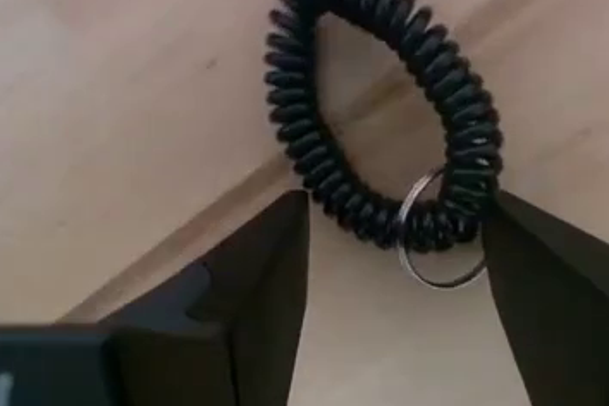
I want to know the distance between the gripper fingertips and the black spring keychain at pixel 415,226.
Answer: I'd put it at 0.5cm.
